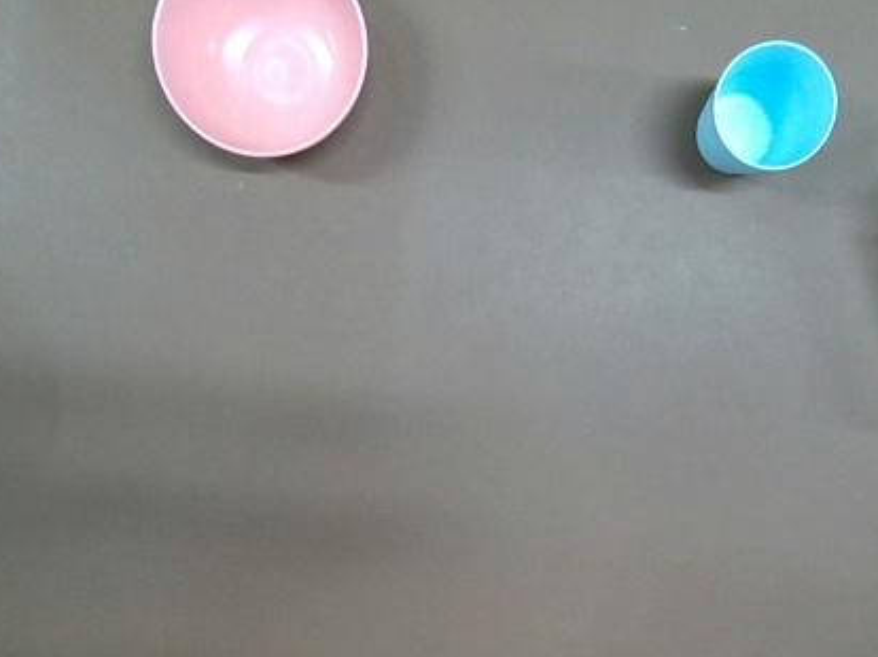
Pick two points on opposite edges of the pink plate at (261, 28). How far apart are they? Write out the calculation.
Physical size: about 13.6 cm
Opposite edges: (153, 44), (365, 44)
Size in the image = 365 - 153 = 212 px
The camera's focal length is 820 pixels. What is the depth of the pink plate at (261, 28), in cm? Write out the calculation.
Depth = focal length * physical size / size in the image = 820 * 13.6 / 212 = 52.6 cm
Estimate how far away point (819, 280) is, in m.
0.599
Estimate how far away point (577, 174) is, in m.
0.583
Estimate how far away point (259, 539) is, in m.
0.616
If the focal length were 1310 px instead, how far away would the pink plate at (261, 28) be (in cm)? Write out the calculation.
Depth = focal length * physical size / size in the image = 1310 * 13.6 / 212 = 84.0 cm
